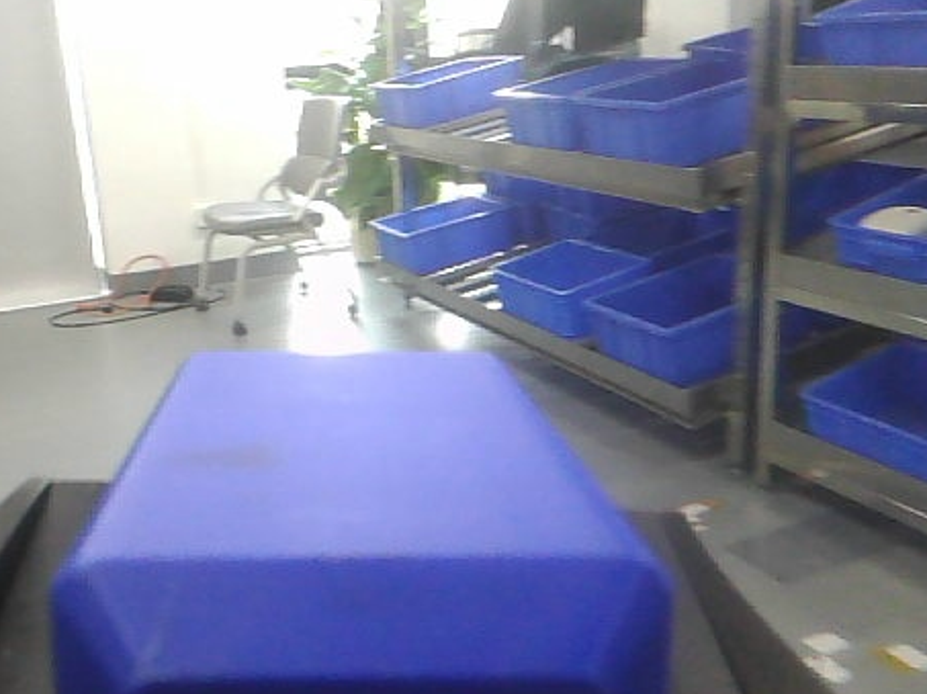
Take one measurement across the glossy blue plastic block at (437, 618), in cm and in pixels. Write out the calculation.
Real size ≈ 4.2 cm
Opposite edges: (54, 618), (670, 618)
Size in pixels = 670 − 54 = 616 px
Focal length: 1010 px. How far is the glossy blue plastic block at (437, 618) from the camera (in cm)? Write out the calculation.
Depth = focal length × real size ÷ size in pixels = 1010 × 4.2 ÷ 616 = 6.9 cm
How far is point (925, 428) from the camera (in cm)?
212.0
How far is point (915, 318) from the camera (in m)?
1.881
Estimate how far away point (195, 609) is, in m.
0.068
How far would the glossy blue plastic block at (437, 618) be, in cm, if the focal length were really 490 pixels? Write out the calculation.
Depth = focal length × real size ÷ size in pixels = 490 × 4.2 ÷ 616 = 3.3 cm
